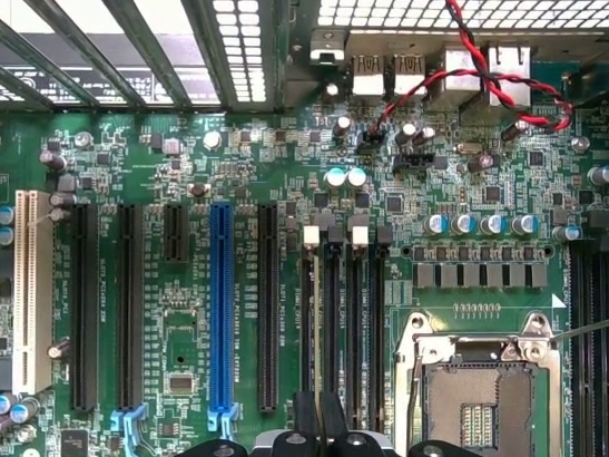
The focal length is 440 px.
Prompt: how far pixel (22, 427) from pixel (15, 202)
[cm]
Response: 10.2

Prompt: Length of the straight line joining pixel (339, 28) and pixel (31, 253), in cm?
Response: 15.6

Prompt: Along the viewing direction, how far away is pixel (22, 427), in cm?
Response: 18.8

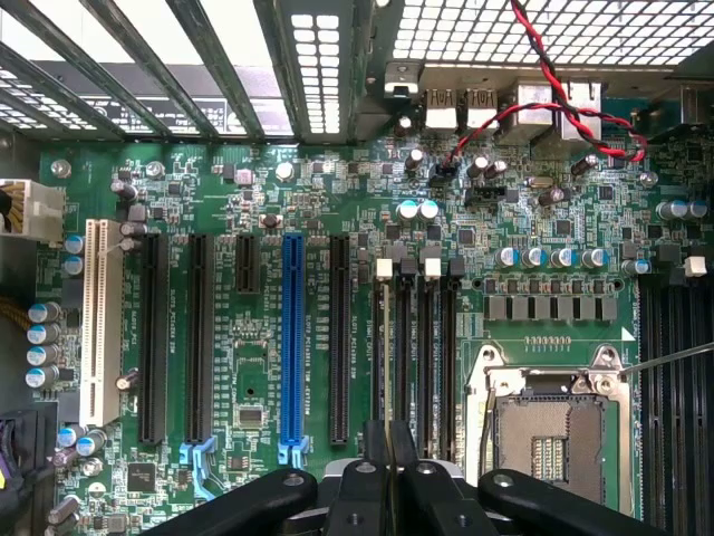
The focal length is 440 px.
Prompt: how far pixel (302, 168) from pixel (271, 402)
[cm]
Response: 10.8

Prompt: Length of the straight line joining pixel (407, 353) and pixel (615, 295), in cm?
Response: 10.2

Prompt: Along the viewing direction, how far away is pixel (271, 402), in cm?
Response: 19.8

